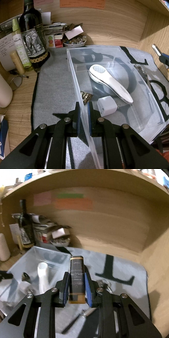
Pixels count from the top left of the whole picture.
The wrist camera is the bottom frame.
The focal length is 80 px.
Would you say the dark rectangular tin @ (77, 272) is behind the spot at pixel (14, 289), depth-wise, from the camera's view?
No

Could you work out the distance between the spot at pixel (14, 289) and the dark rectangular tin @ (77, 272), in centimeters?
26.7 cm

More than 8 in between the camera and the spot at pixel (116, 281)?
Yes

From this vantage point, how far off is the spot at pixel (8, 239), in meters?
0.326 m

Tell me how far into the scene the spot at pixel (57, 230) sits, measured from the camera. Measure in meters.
0.381 m

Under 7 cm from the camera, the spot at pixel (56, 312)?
No

